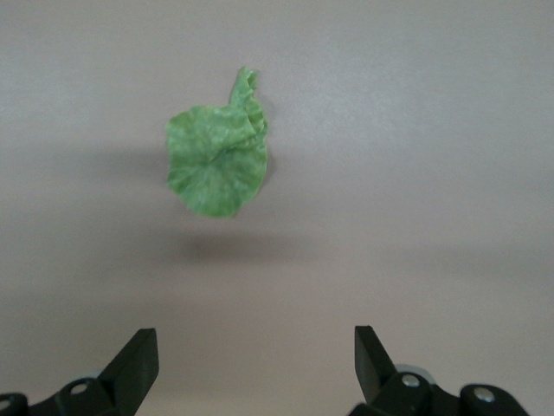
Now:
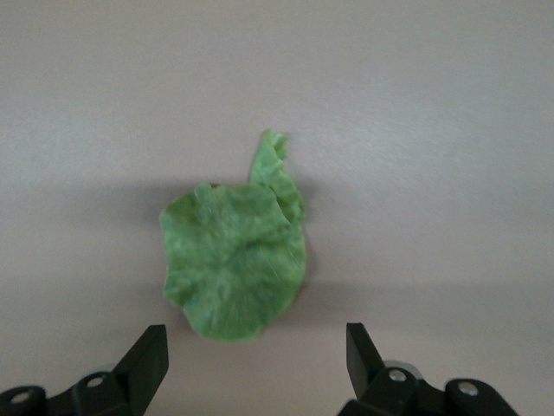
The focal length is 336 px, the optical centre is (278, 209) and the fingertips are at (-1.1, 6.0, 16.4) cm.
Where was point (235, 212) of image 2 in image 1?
[218, 125]
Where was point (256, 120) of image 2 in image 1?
[235, 60]
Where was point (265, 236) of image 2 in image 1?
[239, 143]
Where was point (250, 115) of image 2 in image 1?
[230, 56]
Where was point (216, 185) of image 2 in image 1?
[206, 106]
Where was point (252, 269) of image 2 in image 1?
[230, 166]
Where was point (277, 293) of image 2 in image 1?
[247, 184]
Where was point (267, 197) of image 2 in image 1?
[241, 114]
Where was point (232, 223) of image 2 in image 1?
[217, 133]
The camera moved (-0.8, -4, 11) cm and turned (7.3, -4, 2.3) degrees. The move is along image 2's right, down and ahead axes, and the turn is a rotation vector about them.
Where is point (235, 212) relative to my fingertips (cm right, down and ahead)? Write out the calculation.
Same point in image 1: (218, 125)
Lens distortion: small
Without the rotation = (218, 125) rotated by (-7.3, 4, -2.3) degrees = (241, 172)
Parallax in y = 172 - 212 = -40 px
Pixels from centre = 172 - 209 = -37 px
Depth = (focal length × move down - pixels from centre × move ahead) / parallax = (336 × (-4) - (-37) × 11) / (-40) = (-1344 - (-407)) / (-40) = -937 / (-40) = 23.4 cm
Right of the camera = (x - centre x) × depth / focal length = (235 - 278) × 23.4 / 336 = -3.0 cm
Down from the camera = (y - centre y) × depth / focal length = (212 - 209) × 23.4 / 336 = 0.2 cm
Offset = (right, down, depth) - fingertips = (-3.0, 0.2, 23.4) - (-1.1, 6.0, 16.4) = (-1.9, -5.8, 7.0) cm
If I closed now, would that point be between the fingertips? no
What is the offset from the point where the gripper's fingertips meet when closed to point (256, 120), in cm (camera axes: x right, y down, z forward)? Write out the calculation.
Same point in image 1: (235, 60)
Lens distortion: small
Without the rotation = (235, 60) rotated by (-7.3, 4, -2.3) degrees = (255, 111)
Parallax in y = 111 - 120 = -9 px, too small to triangulate
Depth ≈ 23.1 cm
Right of the camera = (x - centre x) × depth / focal length = (256 - 278) × 23.1 / 336 = -1.5 cm
Down from the camera = (y - centre y) × depth / focal length = (120 - 209) × 23.1 / 336 = -6.1 cm
Offset = (right, down, depth) - fingertips = (-1.5, -6.1, 23.1) - (-1.1, 6.0, 16.4) = (-0.4, -12.1, 6.7) cm
If I closed now, would that point be between the fingertips? no
